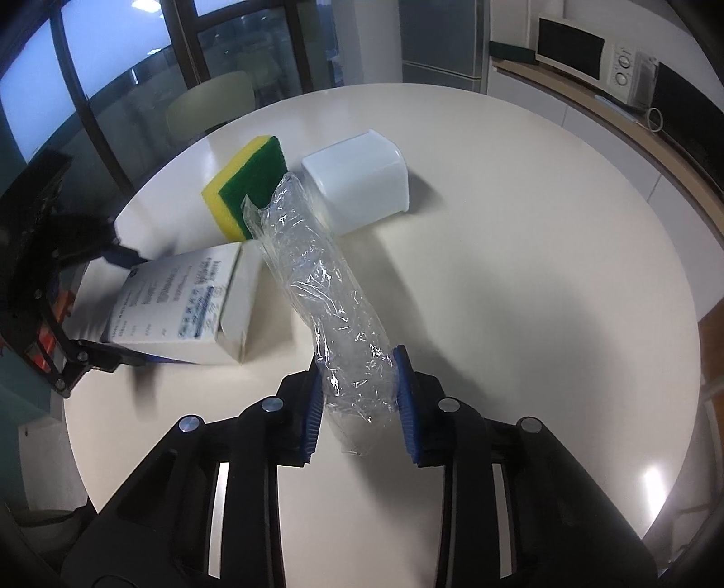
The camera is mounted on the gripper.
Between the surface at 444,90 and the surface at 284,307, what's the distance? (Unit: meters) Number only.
0.516
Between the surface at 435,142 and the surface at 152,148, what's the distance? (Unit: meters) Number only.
2.502
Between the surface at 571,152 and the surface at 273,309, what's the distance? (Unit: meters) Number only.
0.426
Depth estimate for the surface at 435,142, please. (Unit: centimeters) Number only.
28.8
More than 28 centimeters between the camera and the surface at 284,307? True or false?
false
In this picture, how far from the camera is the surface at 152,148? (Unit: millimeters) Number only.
1638
